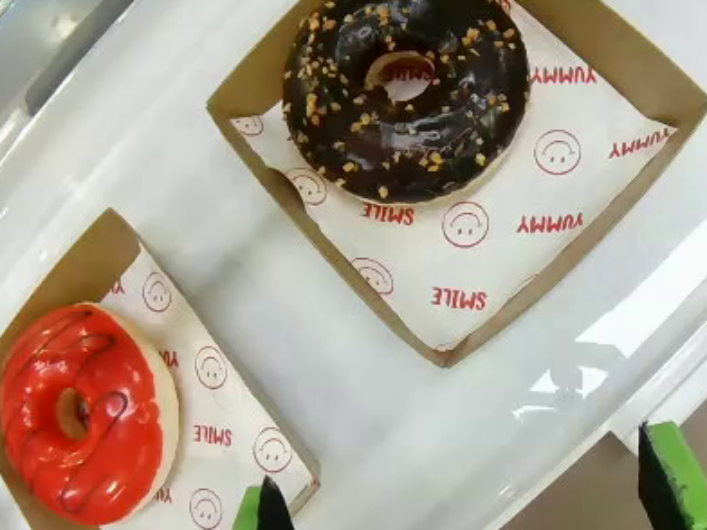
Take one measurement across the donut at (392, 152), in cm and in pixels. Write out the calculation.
Real size ≈ 8.8 cm
Edge pixels: (298, 33), (511, 139)
Size in the image = √((511 - 298)² + (139 - 33)²) = 238 px
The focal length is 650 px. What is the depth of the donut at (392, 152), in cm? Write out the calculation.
Depth = focal length × real size / size in the image = 650 × 8.8 / 238 = 24.0 cm
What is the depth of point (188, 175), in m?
0.28
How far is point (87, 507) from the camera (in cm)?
24.3
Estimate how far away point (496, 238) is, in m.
0.24
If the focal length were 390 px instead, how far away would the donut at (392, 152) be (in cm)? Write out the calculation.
Depth = focal length × real size / size in the image = 390 × 8.8 / 238 = 14.4 cm
